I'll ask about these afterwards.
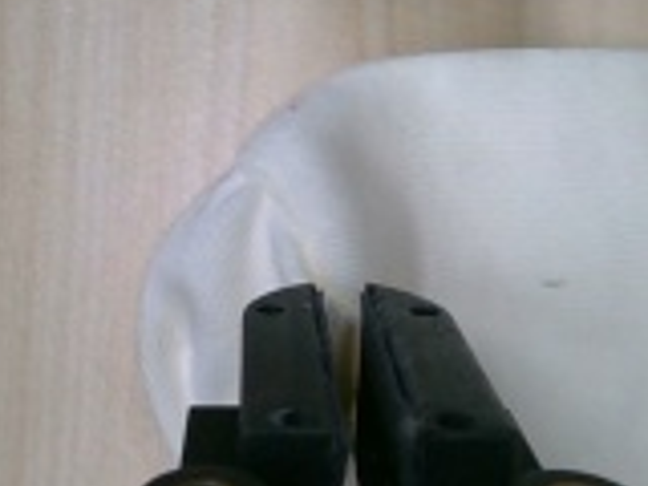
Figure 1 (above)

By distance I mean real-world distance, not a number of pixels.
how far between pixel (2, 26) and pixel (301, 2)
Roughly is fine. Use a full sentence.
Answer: The straight-line distance between pixel (2, 26) and pixel (301, 2) is 58 millimeters.
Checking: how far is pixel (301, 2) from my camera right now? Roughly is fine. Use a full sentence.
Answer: The range from the camera to pixel (301, 2) is 154 millimeters.
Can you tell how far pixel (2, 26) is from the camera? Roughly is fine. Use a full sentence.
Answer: From the lens, pixel (2, 26) is about 165 millimeters away.
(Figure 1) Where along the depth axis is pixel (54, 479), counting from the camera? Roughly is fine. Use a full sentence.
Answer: In camera coordinates, pixel (54, 479) has a depth of 146 millimeters.
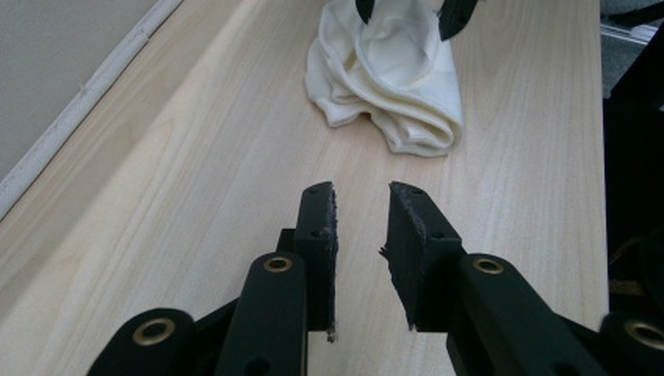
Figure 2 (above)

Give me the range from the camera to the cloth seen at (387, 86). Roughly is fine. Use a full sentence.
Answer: The depth of the cloth seen at (387, 86) is 168 millimeters.
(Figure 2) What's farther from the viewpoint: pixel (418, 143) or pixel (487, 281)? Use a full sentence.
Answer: Between pixel (487, 281) and pixel (418, 143), the one that lies farther from the camera is pixel (418, 143).
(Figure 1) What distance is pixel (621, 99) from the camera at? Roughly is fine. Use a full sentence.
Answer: Seen from the camera, pixel (621, 99) lies at a depth of 141 millimeters.
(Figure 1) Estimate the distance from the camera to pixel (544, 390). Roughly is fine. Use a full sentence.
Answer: By my estimate, pixel (544, 390) is 119 millimeters from the camera.
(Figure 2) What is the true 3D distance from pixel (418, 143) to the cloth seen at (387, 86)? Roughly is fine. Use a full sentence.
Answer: The cloth seen at (387, 86) lies at a distance from pixel (418, 143) of about 37 millimeters.
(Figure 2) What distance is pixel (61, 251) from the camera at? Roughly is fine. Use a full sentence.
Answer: Along the camera's viewing axis, pixel (61, 251) is 158 millimeters out.
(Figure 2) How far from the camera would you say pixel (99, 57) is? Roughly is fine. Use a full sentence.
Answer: Pixel (99, 57) lies at roughly 187 millimeters from the camera.
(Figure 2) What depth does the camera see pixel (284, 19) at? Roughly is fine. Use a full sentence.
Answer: The camera is separated from pixel (284, 19) by 226 millimeters.
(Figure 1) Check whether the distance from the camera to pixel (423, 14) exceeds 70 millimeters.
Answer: Yes
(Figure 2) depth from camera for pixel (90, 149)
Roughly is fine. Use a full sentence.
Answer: From where the picture was taken, pixel (90, 149) is about 180 millimeters away.
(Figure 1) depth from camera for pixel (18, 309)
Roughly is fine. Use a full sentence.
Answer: The z-distance from the camera to pixel (18, 309) is 153 millimeters.
